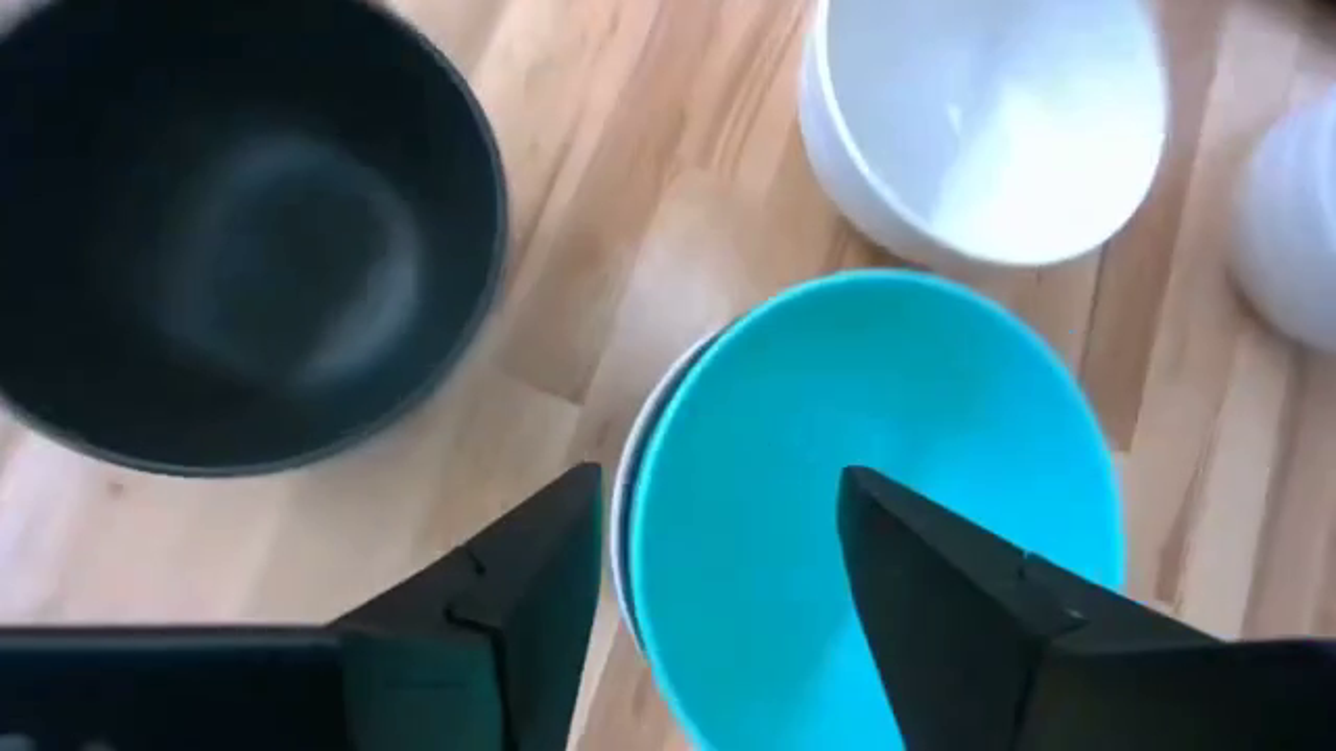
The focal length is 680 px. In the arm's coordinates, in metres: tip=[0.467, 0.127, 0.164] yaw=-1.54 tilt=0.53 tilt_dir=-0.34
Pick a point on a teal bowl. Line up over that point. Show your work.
Teal bowl: at (815, 439)
Spot straight below the gripper: (608, 487)
Offset right in the picture ~ 0.068 m
Offset up in the picture ~ 0.018 m
Picture right, in the arm's axes = (cos(yaw), sin(yaw)) = (cos(-1.54), sin(-1.54)) = (0.031, -1.000)
Picture up, in the arm's axes = (-sin(yaw), cos(yaw)) = (1.000, 0.031)
Move = offset right * picture right + offset up * picture up = 0.068 * (0.031, -1.000) + 0.018 * (1.000, 0.031) = (0.020, -0.067) m
Target = tip + move = (0.467, 0.127) + (0.020, -0.067) = (0.487, 0.060) m
Length of the move = sqrt(0.020**2 + (-0.067)**2) = 0.070 m
Already lined up (within 0.02 m)? 0.070 >= 0.02, so no
